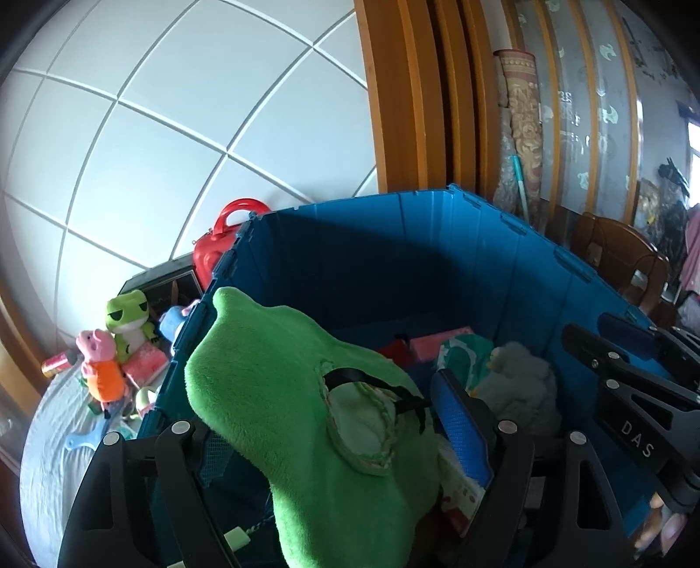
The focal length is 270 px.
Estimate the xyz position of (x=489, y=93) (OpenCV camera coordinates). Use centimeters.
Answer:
(50.5, -71.4, 63.3)

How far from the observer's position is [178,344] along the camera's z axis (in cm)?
17.5

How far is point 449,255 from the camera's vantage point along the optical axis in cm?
50.4

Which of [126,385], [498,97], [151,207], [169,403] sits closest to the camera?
[169,403]

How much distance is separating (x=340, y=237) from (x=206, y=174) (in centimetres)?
45.9

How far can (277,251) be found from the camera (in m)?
0.504

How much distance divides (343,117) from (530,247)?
68.0cm

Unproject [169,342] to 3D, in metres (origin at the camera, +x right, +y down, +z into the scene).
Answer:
(-0.456, 0.116, 0.589)

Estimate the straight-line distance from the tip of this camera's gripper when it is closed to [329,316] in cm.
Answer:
47.7

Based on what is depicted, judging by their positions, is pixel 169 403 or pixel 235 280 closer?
pixel 169 403

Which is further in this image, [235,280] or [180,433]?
[235,280]

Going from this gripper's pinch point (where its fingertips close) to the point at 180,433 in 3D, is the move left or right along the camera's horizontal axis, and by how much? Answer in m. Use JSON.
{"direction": "left", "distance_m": 0.051}

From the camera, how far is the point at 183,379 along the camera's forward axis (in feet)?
0.523

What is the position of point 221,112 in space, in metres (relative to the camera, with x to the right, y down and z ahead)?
(-0.338, -0.511, 0.552)

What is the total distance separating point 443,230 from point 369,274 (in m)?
0.181

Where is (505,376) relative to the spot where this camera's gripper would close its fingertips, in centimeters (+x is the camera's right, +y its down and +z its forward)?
(17.7, 5.2, 12.2)

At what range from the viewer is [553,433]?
0.636 ft

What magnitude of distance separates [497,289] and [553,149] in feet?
3.639

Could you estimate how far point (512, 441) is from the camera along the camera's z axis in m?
0.061

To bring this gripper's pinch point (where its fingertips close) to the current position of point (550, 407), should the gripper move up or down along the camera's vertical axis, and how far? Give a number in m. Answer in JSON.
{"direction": "down", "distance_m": 0.073}

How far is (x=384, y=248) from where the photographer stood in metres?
0.534

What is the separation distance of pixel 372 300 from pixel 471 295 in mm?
225

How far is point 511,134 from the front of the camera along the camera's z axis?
78.2cm

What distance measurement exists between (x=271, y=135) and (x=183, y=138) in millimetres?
255

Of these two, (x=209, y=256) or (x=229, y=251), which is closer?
(x=229, y=251)

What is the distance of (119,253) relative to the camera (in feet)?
1.999

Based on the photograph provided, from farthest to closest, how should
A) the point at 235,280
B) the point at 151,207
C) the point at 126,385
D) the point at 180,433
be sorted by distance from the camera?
the point at 151,207
the point at 126,385
the point at 235,280
the point at 180,433
